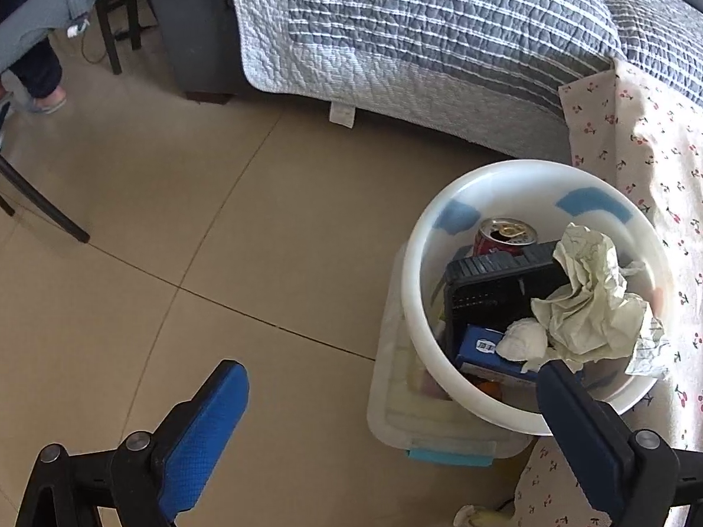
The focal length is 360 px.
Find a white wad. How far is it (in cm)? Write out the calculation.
Pixel: (520, 339)
Edge pixels: (522, 318), (522, 362)
Apparent size = 362 - 318 = 44 px
Physical size ≈ 2.7 cm
Distance = focal length * physical size / apparent size = 360 * 2.7 / 44 = 22.1 cm
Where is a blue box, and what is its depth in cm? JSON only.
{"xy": [481, 345], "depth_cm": 22.6}
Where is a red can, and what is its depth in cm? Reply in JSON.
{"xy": [506, 235], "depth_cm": 26.4}
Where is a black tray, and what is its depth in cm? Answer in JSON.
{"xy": [499, 282], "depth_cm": 21.2}
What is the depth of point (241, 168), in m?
0.583
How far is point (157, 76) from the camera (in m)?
0.694
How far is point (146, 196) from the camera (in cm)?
54.2
